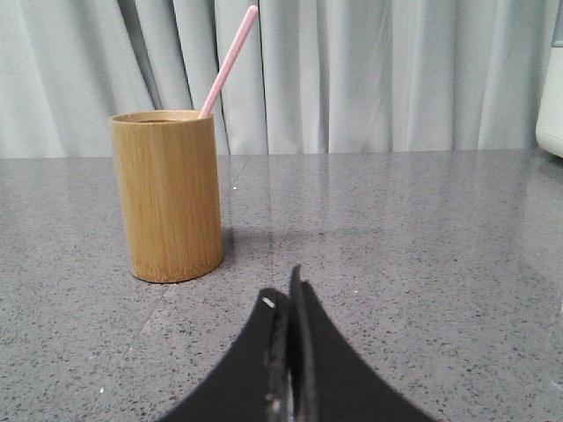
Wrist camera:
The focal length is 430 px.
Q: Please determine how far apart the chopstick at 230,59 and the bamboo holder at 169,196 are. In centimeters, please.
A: About 11.6 cm
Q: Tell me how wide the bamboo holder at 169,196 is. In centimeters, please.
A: About 7.5 cm
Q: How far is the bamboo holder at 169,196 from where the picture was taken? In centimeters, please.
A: About 33.1 cm
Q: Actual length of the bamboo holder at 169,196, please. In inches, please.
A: About 5.9 in
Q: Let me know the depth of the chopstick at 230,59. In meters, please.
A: About 0.336 m
